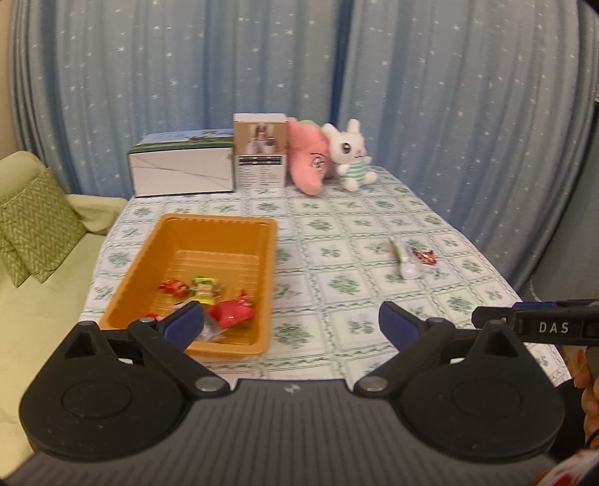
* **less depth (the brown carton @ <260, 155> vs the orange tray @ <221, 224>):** The orange tray.
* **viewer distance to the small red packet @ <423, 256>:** 513 mm.
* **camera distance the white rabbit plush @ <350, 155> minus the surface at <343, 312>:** 286 mm.
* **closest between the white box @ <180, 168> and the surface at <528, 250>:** The white box @ <180, 168>.
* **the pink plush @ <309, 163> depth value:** 711 mm.
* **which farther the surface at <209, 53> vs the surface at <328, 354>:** The surface at <209, 53>.
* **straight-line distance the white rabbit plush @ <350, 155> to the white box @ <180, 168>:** 432 mm.
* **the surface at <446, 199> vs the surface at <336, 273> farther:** The surface at <446, 199>.
